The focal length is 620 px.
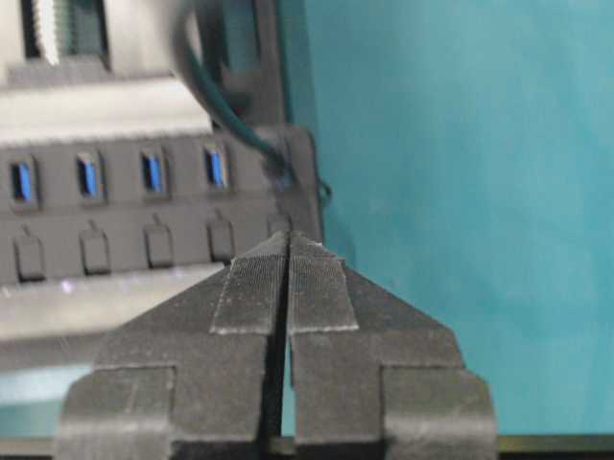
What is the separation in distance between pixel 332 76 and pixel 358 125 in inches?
0.97

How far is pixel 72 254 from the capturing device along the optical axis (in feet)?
0.684

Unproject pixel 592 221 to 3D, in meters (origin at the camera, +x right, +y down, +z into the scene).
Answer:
(0.137, -0.007, 0.294)

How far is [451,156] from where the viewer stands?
28.4 cm

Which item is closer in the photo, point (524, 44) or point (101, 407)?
point (101, 407)

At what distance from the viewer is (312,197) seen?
0.718ft

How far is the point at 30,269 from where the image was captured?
207 mm

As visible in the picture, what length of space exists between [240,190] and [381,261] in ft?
0.292

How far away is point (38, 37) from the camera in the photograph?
0.226 metres

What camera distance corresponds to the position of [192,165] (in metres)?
0.214

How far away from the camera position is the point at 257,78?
0.260m

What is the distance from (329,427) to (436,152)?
22.0 centimetres

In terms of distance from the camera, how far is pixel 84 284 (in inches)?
8.26

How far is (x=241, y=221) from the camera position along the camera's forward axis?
21.6 cm

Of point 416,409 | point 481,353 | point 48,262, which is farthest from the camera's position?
point 481,353

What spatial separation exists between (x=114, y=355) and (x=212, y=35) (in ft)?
0.629

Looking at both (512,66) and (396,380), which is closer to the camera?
(396,380)

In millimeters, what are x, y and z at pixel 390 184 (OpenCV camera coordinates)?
(39, -23, 280)

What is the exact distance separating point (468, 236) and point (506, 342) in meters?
0.052

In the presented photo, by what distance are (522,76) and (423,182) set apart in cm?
7.0

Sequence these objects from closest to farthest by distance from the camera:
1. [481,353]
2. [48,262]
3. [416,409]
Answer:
[416,409] < [48,262] < [481,353]

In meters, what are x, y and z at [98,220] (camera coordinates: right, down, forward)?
(-0.069, -0.005, 0.210)

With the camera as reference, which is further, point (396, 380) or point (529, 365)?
point (529, 365)
